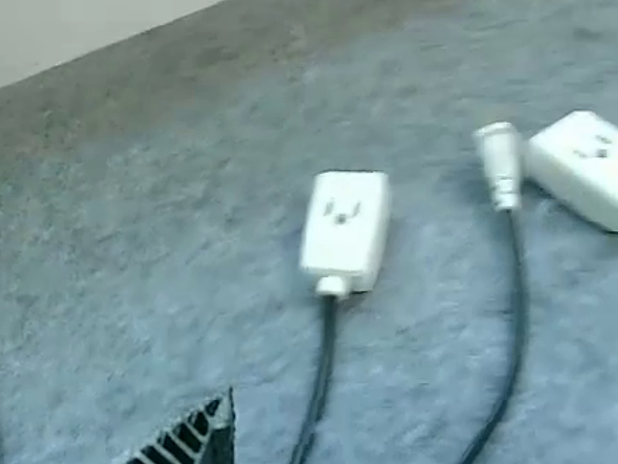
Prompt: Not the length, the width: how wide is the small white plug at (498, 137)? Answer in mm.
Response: 15 mm

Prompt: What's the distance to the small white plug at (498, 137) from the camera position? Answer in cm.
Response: 26.0 cm

